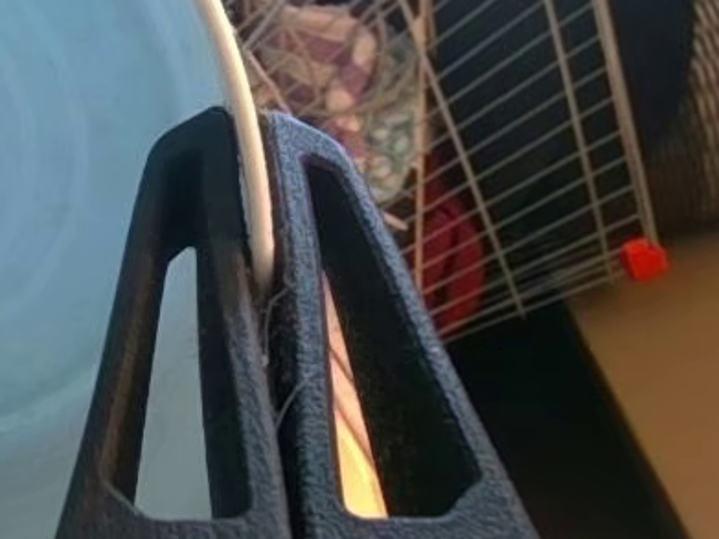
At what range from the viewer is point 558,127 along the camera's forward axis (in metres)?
1.016

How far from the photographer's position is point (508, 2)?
38.68 inches

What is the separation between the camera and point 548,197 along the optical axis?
104.9 centimetres

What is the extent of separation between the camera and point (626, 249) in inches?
42.04

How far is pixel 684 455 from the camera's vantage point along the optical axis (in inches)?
40.88

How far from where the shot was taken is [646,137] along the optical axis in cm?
106.3

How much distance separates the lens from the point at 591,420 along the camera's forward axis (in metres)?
1.097

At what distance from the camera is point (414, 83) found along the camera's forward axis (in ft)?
3.238

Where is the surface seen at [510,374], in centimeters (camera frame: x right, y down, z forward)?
(13.7, 10.0, 118.5)

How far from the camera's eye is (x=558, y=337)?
1.186 m

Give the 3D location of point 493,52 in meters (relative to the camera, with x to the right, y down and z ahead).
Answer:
(0.106, -0.180, 0.999)
